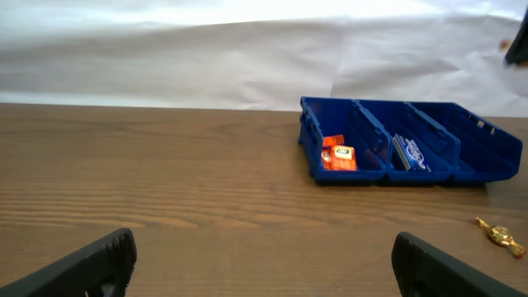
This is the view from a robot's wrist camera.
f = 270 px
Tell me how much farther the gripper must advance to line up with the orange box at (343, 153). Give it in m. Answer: 0.30 m in the pointing direction.
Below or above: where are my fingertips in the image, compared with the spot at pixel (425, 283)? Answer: The fingertips appear above the spot at pixel (425, 283) in the image.
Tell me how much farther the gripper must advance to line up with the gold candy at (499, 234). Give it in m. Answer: 0.18 m in the pointing direction.
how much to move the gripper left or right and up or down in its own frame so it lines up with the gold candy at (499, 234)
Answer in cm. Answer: It's 28 cm right and 16 cm down in the gripper's frame.
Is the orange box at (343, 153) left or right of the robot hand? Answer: The answer is right.
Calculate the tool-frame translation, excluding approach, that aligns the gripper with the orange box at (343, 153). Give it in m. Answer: To center the orange box at (343, 153) on the tool axis, the gripper moves 0.11 m right and 0.12 m down.
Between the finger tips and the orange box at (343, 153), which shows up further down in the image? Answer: The finger tips are further down in the image.
